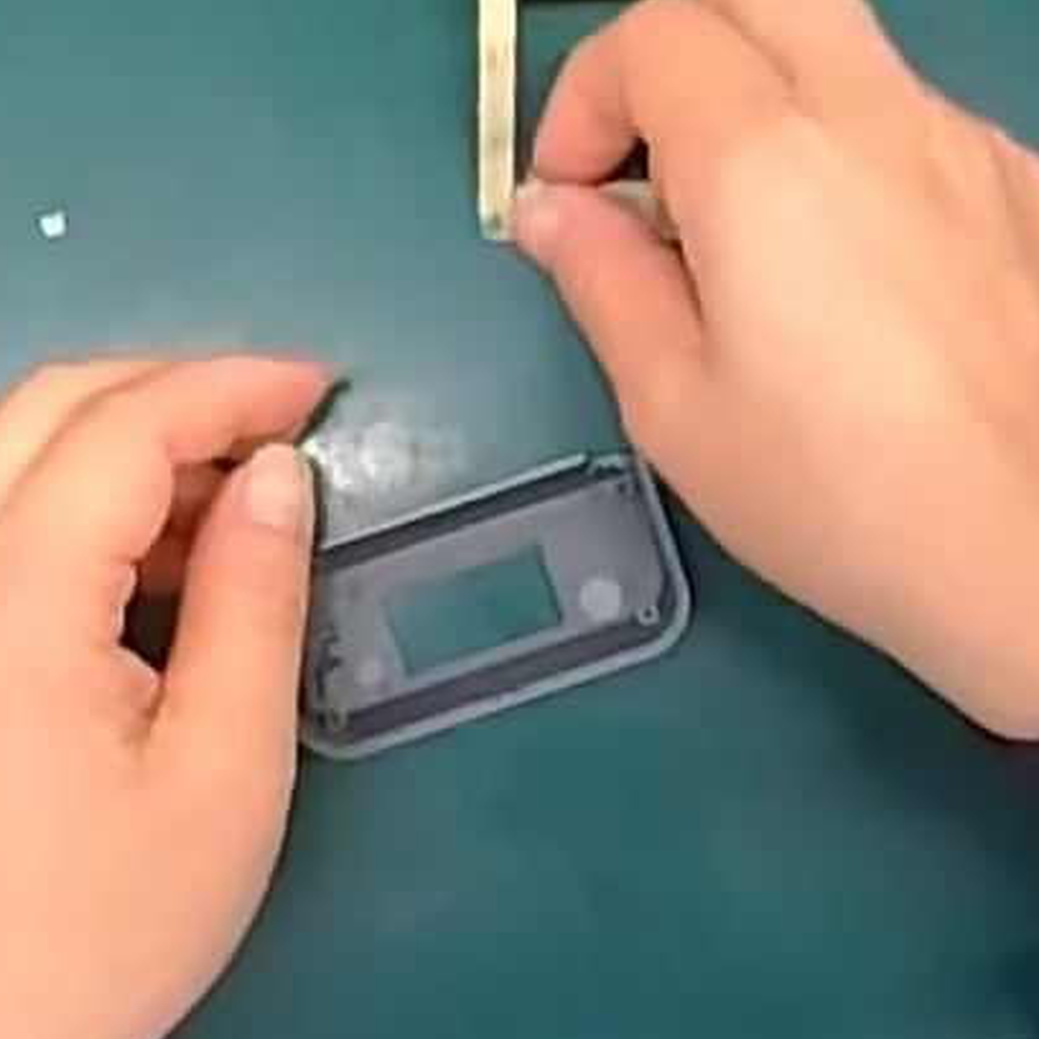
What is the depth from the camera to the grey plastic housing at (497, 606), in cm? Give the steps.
Edges: (305, 666), (676, 536)
Physical size across the line of sight ~ 7.2 cm
Apparent size = sqrt((676 - 305)**2 + (666 - 536)**2) = 393 px
Focal length ~ 1830 px
Depth = focal length * physical size / apparent size = 1830 * 7.2 / 393 = 33.5 cm
